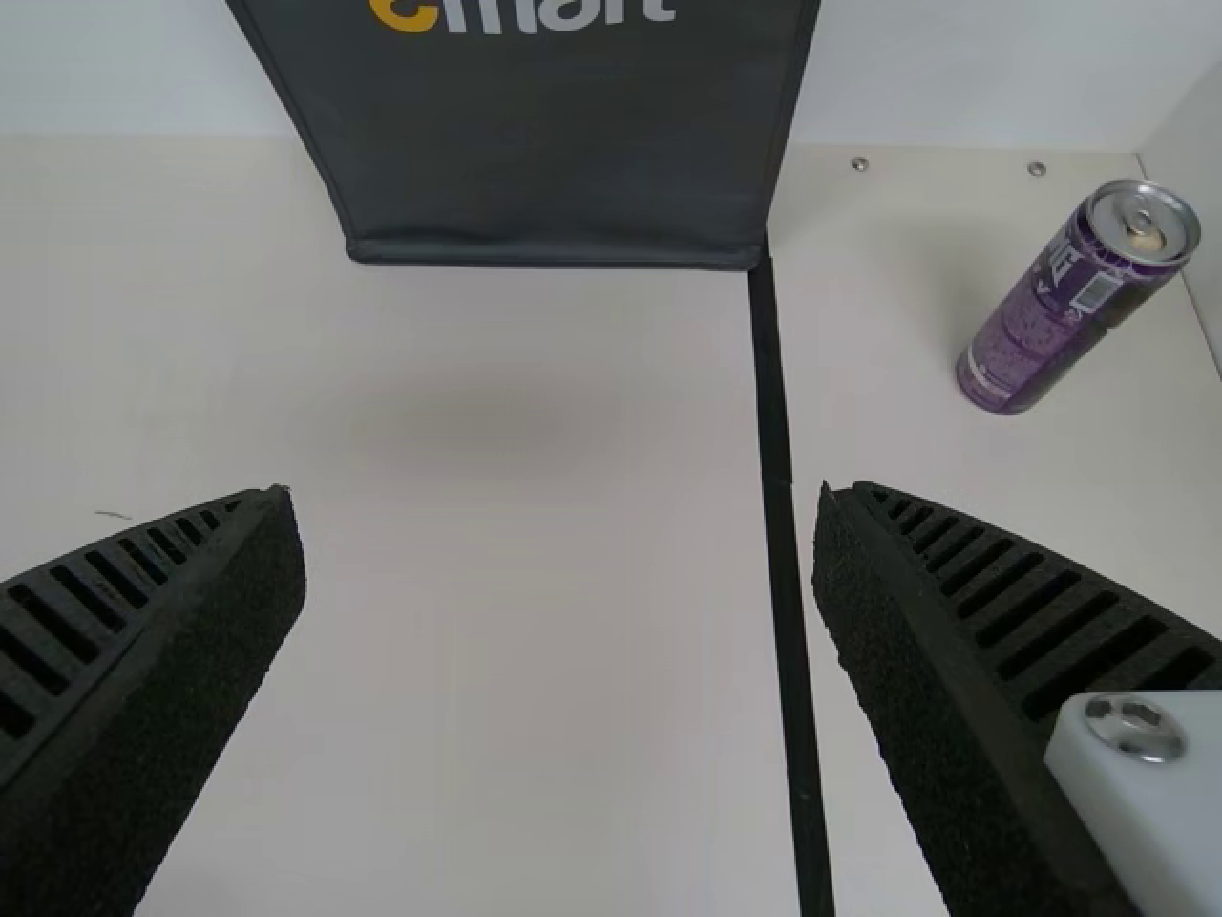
Prompt: The can at pixel (1041, 331): how wide, in inches?
Response: The width of the can at pixel (1041, 331) is 2.1 inches.

Prompt: What's the distance to the can at pixel (1041, 331) from the camera position, in inches?
Response: From where the picture was taken, the can at pixel (1041, 331) is about 16.6 inches away.

